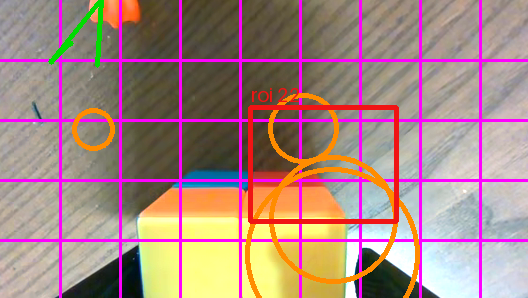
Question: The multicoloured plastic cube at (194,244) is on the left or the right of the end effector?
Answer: left

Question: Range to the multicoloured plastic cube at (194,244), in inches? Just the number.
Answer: 2.9

